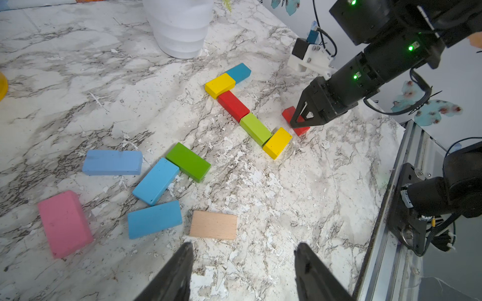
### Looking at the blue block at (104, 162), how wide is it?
I'd estimate 1.2 in.

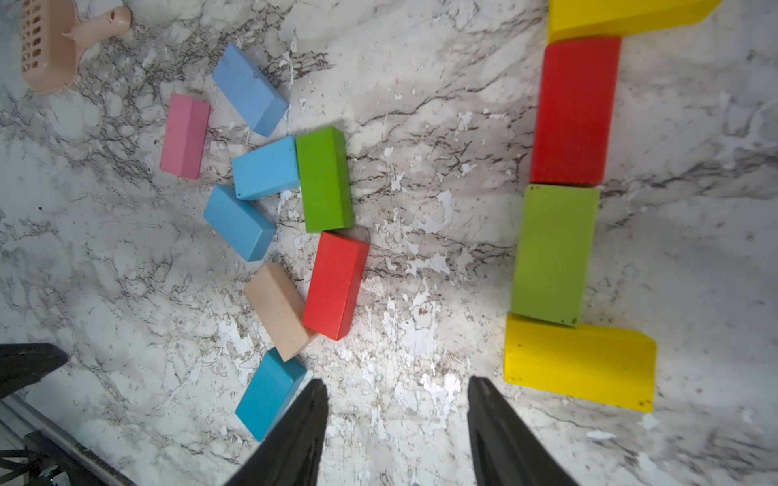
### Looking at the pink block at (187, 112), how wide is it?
I'd estimate 1.3 in.

